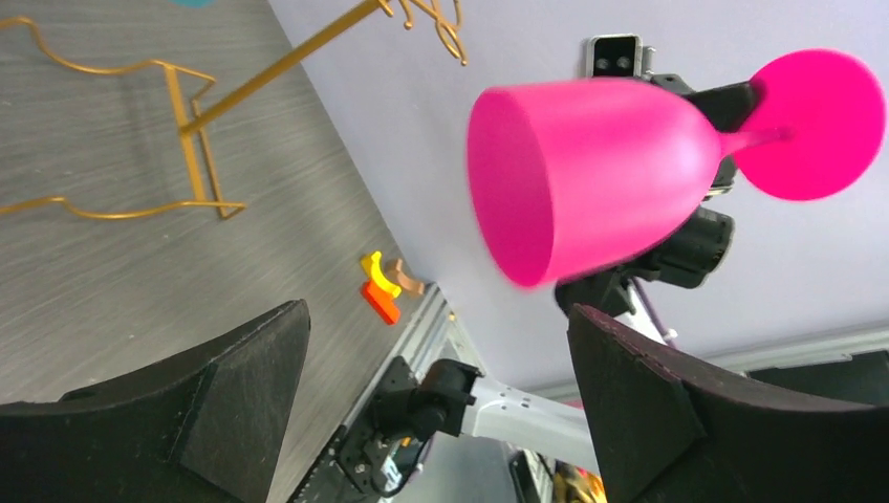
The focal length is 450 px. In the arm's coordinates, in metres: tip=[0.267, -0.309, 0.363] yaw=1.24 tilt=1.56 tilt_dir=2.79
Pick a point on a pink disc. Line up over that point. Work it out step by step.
Pink disc: pixel (822, 104)
Where the gripper would land: (1, 461)
Error right in the picture ≈ 0.098 m
Error up in the picture ≈ 0.110 m
Picture right, in the arm's axes = (cos(yaw), sin(yaw)) = (cos(1.24), sin(1.24)) = (0.325, 0.946)
Picture up, in the arm's axes = (-sin(yaw), cos(yaw)) = (-0.946, 0.325)
Move = error right × picture right + error up × picture up = 0.098 × (0.325, 0.946) + 0.110 × (-0.946, 0.325) = (-0.072, 0.128) m
Target = tip + move = (0.267, -0.309) + (-0.072, 0.128) = (0.195, -0.181) m
Distance to move = √((-0.072)² + 0.128²) = 0.147 m
Lined up before moving (within 0.02 m)? 0.147 ≥ 0.02, so no
